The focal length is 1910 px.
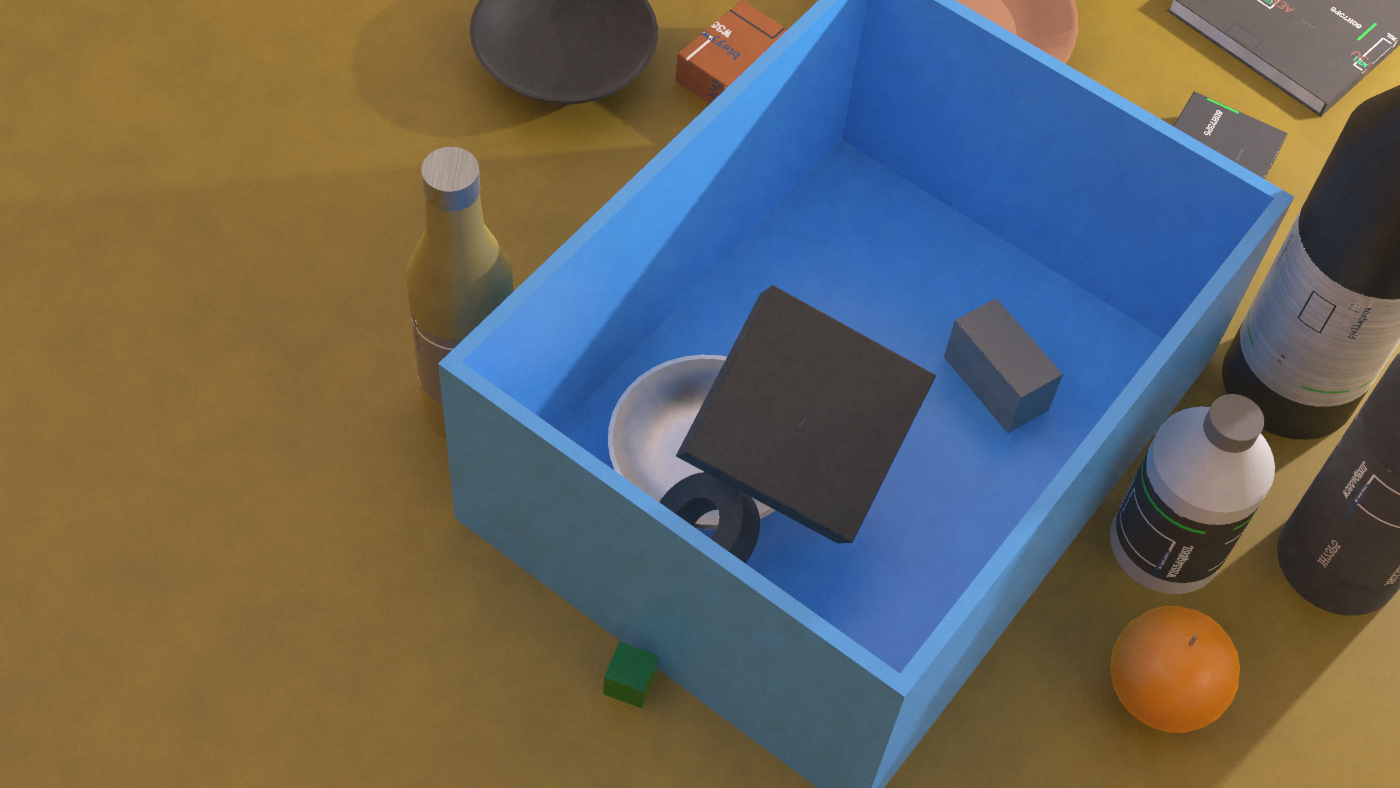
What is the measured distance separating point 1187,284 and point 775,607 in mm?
407

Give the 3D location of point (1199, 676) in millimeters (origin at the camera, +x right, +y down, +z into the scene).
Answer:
(276, 156, 1054)

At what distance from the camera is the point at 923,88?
4.040 feet

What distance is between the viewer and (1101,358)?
1.237 metres

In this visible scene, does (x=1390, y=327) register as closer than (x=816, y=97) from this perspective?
Yes

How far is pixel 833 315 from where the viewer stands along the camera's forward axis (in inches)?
48.94

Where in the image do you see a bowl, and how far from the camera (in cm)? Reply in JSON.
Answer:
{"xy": [564, 46], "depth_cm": 135.3}

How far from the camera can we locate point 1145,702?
1.065 m

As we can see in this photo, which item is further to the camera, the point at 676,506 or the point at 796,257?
the point at 796,257

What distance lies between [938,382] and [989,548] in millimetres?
121

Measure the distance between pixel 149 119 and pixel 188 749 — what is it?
462mm

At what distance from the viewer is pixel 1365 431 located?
103.9 centimetres

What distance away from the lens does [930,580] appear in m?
1.143

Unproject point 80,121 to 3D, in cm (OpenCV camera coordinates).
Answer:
(-42.1, -18.5, 129.8)

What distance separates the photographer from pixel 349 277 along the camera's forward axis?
1241 mm

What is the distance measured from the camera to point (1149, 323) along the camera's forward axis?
124.7 centimetres

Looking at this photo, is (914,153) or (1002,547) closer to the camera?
(1002,547)

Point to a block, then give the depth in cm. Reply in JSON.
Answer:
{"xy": [1002, 365], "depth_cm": 117.8}

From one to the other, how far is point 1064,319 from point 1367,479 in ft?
0.849
